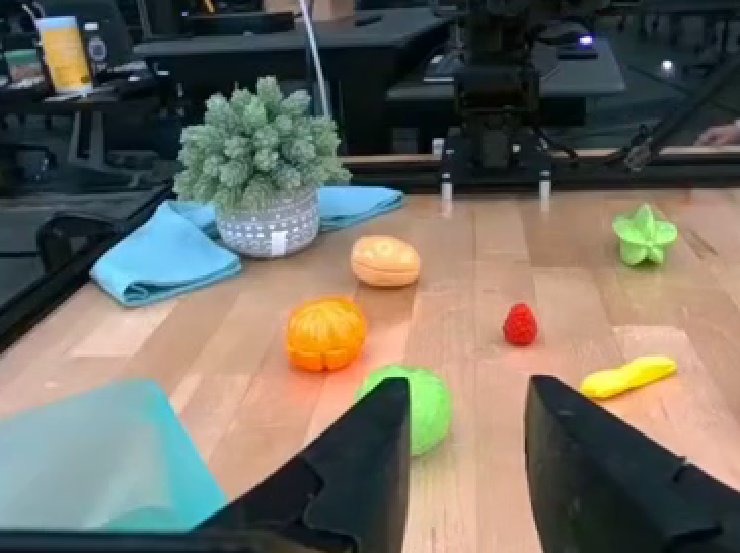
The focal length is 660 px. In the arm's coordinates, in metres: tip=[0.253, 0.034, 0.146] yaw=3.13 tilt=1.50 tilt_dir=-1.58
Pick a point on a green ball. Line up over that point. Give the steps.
Green ball: at (430, 393)
Going straight down, the gripper lands: below the image
Gap right in the image ≈ -0.004 m
Gap up in the image ≈ 0.187 m
Image right, in the arm's axes = (cos(yaw), sin(yaw)) = (cos(3.13), sin(3.13)) = (-1.000, 0.012)
Image up, in the arm's axes = (-sin(yaw), cos(yaw)) = (-0.012, -1.000)
Move = gap right * image right + gap up * image up = -0.004 * (-1.000, 0.012) + 0.187 * (-0.012, -1.000) = (0.002, -0.187) m
New position = tip + move = (0.253, 0.034) + (0.002, -0.187) = (0.255, -0.153) m
Length of the move = sqrt(0.002^2 + (-0.187)^2) = 0.187 m
Lined up already (within 0.02 m)? 0.187 >= 0.02, so no
